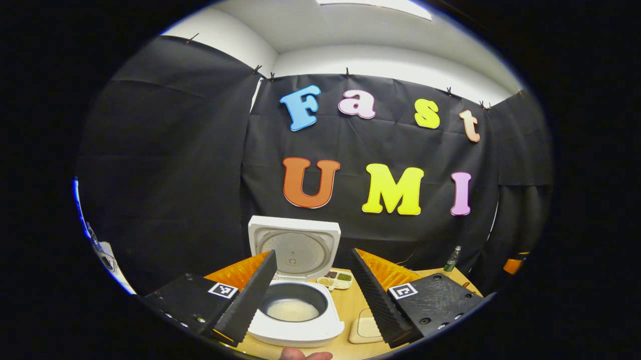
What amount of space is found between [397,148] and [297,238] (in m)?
0.746

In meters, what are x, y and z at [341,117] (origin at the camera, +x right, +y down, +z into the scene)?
(0.126, -0.428, 0.855)

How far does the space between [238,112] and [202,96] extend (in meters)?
0.271

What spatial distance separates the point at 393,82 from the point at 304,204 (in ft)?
3.448

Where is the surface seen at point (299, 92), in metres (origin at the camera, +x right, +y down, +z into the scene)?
(-0.131, -0.658, 0.875)

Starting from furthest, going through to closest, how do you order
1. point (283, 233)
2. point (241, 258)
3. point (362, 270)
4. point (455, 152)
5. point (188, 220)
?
point (241, 258) → point (455, 152) → point (188, 220) → point (283, 233) → point (362, 270)

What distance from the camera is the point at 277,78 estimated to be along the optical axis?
2.950ft

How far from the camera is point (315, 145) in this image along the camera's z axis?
2.861 feet

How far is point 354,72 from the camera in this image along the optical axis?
83.2 centimetres

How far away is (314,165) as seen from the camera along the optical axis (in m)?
0.867

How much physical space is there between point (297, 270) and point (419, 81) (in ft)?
4.650

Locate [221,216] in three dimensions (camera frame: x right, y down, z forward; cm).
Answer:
(-54.3, 21.7, 74.3)

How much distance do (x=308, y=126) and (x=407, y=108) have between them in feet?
2.050

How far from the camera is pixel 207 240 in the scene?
0.651 m

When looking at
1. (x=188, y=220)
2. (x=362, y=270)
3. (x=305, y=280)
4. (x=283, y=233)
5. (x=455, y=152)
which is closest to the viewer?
(x=362, y=270)

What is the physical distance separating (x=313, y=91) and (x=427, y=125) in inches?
29.40

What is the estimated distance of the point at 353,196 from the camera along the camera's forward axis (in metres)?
0.833

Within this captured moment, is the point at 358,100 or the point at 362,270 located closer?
the point at 362,270

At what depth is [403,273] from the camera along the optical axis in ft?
0.285

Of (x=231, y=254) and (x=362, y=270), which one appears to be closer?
(x=362, y=270)

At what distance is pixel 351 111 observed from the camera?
83.5cm

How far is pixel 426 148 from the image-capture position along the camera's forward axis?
75.4cm
